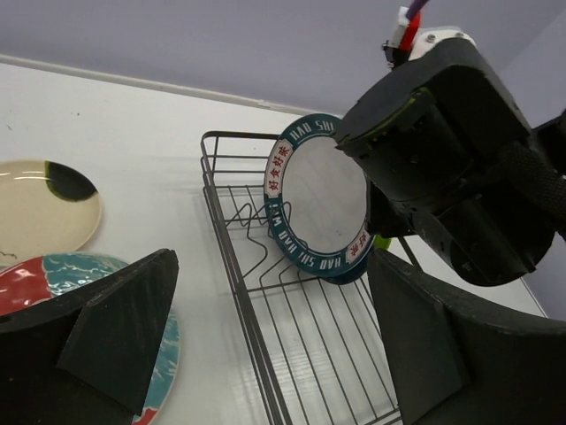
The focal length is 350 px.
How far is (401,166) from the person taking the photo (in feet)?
0.52

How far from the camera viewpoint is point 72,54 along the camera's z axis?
22.45 inches

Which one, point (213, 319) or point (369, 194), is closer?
point (369, 194)

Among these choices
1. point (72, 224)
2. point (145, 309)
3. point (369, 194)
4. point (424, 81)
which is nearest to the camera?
point (145, 309)

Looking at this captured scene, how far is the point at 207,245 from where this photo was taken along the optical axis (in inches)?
18.60

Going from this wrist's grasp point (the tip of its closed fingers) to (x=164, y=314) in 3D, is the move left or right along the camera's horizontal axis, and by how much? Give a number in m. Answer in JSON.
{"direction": "left", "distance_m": 0.042}

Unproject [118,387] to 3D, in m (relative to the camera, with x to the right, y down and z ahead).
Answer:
(-0.049, 0.049, 0.099)

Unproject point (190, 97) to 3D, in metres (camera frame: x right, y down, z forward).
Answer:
(-0.177, -0.223, 0.642)

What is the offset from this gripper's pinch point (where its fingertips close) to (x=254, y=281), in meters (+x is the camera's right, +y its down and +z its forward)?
(-0.037, 0.070, 0.320)

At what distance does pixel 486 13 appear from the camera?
695 millimetres

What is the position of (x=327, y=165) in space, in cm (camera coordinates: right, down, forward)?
(5.2, -6.5, 43.1)

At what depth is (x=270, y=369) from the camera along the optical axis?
35.2 cm

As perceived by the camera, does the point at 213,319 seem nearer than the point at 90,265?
No

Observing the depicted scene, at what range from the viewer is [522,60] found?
79.5 cm

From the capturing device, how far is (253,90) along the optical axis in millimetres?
719

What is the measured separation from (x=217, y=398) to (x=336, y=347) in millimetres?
166

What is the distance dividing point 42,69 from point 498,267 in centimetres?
67.4

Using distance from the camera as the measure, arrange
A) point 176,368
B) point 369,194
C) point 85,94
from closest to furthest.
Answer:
point 369,194
point 176,368
point 85,94

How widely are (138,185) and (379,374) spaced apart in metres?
0.42

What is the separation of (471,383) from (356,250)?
331 mm

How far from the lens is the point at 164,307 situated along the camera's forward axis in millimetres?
137

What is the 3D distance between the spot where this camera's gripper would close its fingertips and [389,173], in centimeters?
6.8

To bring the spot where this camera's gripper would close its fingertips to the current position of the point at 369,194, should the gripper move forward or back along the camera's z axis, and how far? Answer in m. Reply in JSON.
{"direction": "forward", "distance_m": 0.120}

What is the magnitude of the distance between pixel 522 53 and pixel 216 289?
0.87 m

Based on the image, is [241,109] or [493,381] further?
[241,109]

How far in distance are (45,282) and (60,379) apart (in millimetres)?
347

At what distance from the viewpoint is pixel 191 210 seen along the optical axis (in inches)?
19.53
